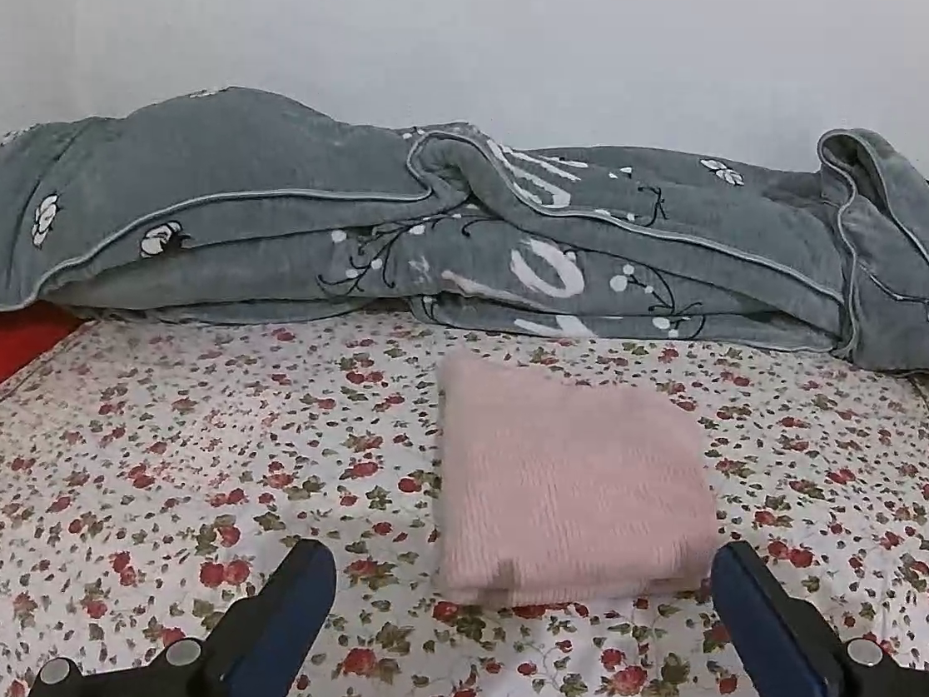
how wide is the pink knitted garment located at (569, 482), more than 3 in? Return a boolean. true
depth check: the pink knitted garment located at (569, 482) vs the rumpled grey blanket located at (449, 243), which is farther The rumpled grey blanket is the more distant one.
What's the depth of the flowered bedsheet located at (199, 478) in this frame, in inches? The flowered bedsheet located at (199, 478) sits about 15.1 in away.
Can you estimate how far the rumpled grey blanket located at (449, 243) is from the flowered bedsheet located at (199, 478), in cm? Roughly 38.6 cm in a straight line.
